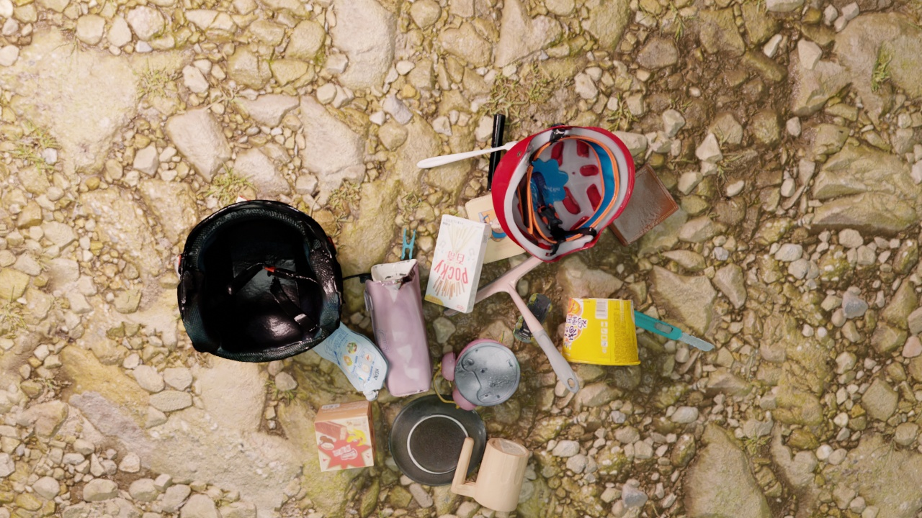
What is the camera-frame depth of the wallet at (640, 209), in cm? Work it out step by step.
Edge pixels: (609, 227), (666, 187)
Real size parallel to the image plane ≈ 12.2 cm
Size in pixels = √((666 − 609)² + (227 − 187)²) = 70 px
Focal length ≈ 660 px
Distance = focal length × real size ÷ size in pixels = 660 × 12.2 ÷ 70 = 115.0 cm
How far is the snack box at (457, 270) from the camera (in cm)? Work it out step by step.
Edge pixels: (467, 218), (447, 308)
Real size parallel to the image plane ≈ 15.9 cm
Size in pixels = √((467 − 447)² + (308 − 218)²) = 92 px
Distance = focal length × real size ÷ size in pixels = 660 × 15.9 ÷ 92 = 114.1 cm
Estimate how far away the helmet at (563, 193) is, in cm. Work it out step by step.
Edge pixels: (491, 189), (633, 189)
Real size parallel to the image plane ≈ 23.6 cm
Size in pixels = 633 − 491 = 142 px
Distance = focal length × real size ÷ size in pixels = 660 × 23.6 ÷ 142 = 109.7 cm
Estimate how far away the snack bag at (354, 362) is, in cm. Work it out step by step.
Edge pixels: (317, 344), (376, 398)
Real size parallel to the image plane ≈ 13.3 cm
Size in pixels = √((376 − 317)² + (398 − 344)²) = 80 px
Distance = focal length × real size ÷ size in pixels = 660 × 13.3 ÷ 80 = 109.7 cm
